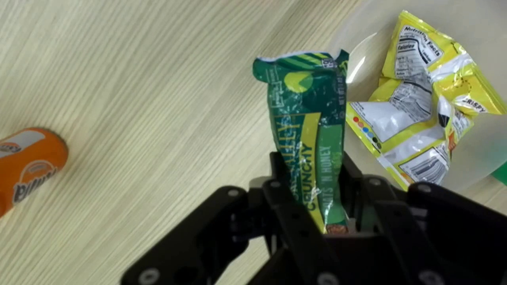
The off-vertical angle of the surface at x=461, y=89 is 60 degrees.
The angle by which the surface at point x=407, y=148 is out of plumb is 50 degrees.
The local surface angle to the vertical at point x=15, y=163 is 2 degrees.
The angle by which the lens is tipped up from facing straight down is 22 degrees.
